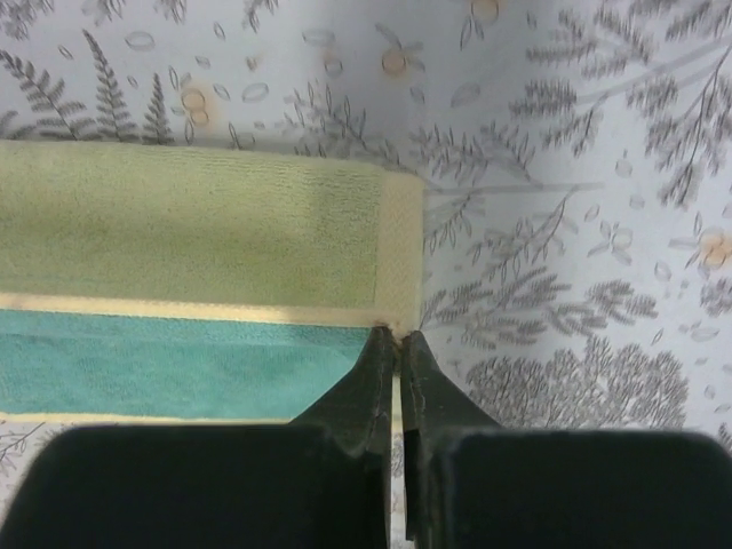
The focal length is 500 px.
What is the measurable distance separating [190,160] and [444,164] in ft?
0.308

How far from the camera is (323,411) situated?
0.085m

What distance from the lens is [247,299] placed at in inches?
6.30

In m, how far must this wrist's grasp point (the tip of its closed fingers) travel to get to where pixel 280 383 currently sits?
0.057

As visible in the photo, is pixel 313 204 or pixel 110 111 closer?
pixel 313 204

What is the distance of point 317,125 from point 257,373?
0.318 feet

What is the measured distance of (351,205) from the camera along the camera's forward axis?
16.5cm

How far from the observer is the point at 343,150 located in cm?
19.8

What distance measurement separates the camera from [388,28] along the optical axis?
181 mm

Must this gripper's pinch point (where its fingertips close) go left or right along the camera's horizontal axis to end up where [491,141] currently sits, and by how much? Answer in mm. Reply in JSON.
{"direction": "right", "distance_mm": 39}

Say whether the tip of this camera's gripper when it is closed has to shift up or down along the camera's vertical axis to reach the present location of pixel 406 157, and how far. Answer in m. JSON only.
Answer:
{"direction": "up", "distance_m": 0.065}

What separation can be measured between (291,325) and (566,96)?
5.19 inches

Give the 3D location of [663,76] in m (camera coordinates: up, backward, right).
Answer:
(0.074, -0.176, 0.111)

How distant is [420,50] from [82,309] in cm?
14.8

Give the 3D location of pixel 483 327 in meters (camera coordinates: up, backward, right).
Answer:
(-0.024, -0.220, 0.053)

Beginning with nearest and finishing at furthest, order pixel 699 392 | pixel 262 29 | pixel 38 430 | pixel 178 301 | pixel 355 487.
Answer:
pixel 355 487, pixel 178 301, pixel 262 29, pixel 699 392, pixel 38 430

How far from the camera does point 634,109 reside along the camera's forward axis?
18.1 cm

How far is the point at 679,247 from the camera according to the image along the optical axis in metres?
0.198

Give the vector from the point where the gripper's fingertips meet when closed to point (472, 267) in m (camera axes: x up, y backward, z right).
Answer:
(0.022, -0.062, 0.036)

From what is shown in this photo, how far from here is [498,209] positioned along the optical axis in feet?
0.657

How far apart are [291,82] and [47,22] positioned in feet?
0.301

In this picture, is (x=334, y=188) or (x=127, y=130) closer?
(x=334, y=188)

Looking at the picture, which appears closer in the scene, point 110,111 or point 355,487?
point 355,487

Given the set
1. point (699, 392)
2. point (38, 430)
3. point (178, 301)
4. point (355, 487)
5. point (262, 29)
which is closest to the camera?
point (355, 487)

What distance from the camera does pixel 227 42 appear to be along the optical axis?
0.188m

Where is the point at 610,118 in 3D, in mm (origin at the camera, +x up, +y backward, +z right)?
(60, -183, 94)

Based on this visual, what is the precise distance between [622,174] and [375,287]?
114 mm
